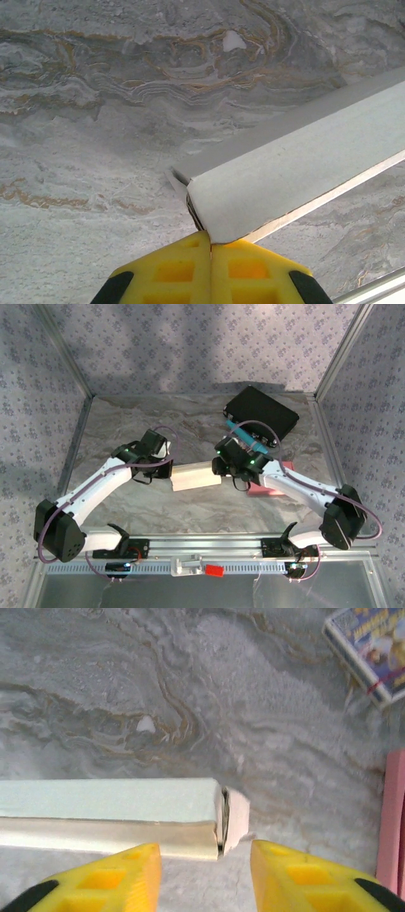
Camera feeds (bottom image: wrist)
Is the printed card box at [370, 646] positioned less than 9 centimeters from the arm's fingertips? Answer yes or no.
No.
